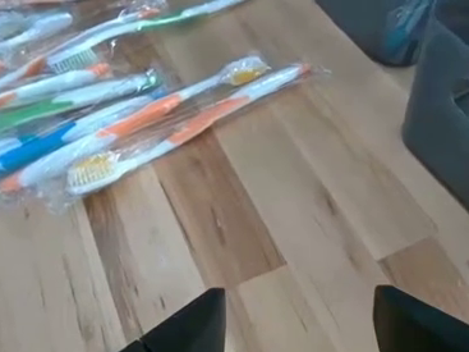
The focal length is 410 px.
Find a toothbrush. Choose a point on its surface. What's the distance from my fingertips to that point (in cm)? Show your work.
Where the fingertips would meet: at (305, 300), depth ≈ 10.9 cm
Toothbrush: at (101, 170), depth ≈ 24.0 cm
Ahead = object depth − fingertip depth = 24.0 − 10.9 = 13.1 cm
Right of the fingertips ≈ -10.6 cm
Down from the fingertips ≈ -5.3 cm
Straight-line distance = √(ahead² + right² + down²) = √(13.1² + (-10.6)² + (-5.3)²) = 17.7 cm
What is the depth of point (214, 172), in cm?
25.0
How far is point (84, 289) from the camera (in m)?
0.208
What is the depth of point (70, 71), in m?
0.286
